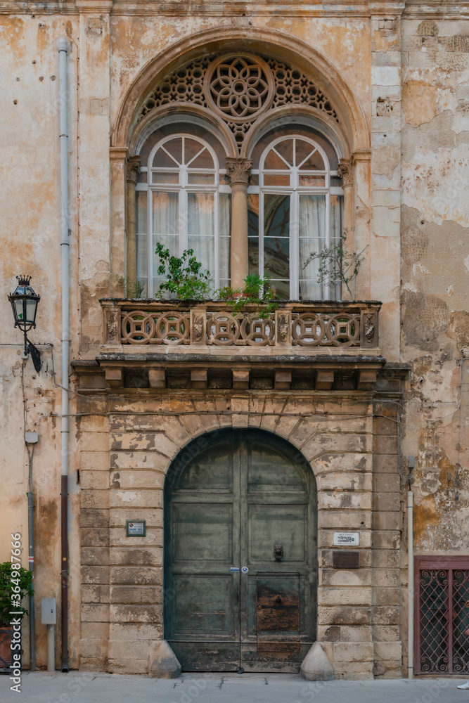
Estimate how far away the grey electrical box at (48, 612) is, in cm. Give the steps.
Edges: (48, 597), (48, 624)
Physical span ~ 35.9 cm
Span in the image = 624 - 597 = 27 px
Focal length ~ 820 px
Depth = focal length * physical span / span in the image = 820 * 35.9 / 27 = 1090.3 cm
